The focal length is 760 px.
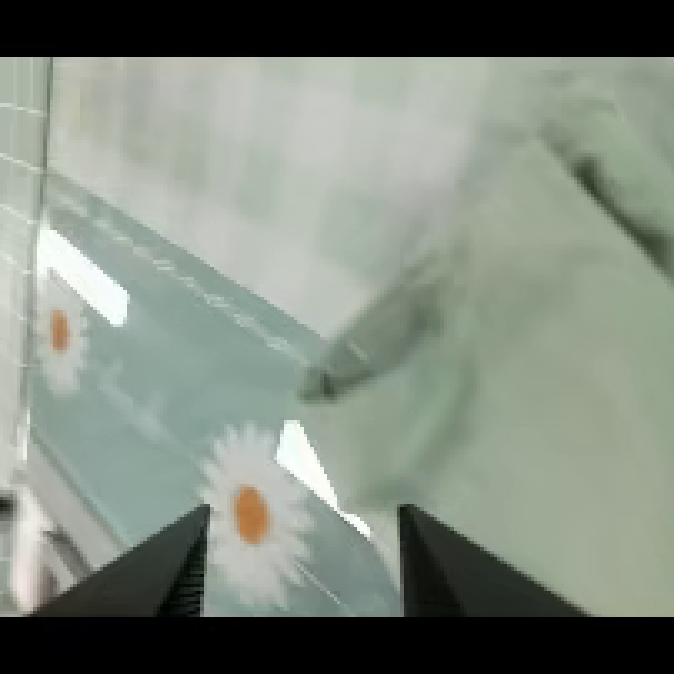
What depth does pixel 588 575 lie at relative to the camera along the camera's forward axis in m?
0.30

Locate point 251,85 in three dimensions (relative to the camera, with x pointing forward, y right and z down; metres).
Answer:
(0.431, -0.047, -0.140)

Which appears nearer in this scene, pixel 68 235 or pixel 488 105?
pixel 488 105

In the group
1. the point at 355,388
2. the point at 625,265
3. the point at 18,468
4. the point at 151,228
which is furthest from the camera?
the point at 18,468

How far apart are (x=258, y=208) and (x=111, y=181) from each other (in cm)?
19.6

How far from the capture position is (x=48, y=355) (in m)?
0.73

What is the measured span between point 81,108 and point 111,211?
3.59 inches

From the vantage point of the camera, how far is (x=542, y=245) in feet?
0.99

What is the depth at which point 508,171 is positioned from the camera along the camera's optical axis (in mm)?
309

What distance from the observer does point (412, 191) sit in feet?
1.14

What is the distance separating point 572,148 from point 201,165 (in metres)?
0.26

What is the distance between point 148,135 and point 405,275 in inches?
10.33

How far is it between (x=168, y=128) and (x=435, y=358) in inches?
10.47

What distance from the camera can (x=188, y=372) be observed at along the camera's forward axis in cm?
52.4

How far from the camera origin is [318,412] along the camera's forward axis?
1.349 ft

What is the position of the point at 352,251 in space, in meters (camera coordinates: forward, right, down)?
(0.384, 0.007, -0.042)

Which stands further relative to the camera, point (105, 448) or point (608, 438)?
point (105, 448)

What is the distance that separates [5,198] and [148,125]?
323 mm

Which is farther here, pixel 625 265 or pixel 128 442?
pixel 128 442

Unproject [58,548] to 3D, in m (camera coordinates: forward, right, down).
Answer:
(0.759, -0.285, 0.217)

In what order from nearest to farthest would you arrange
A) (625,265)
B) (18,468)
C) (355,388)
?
(625,265) < (355,388) < (18,468)

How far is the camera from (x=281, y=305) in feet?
1.43

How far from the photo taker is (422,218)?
0.35m
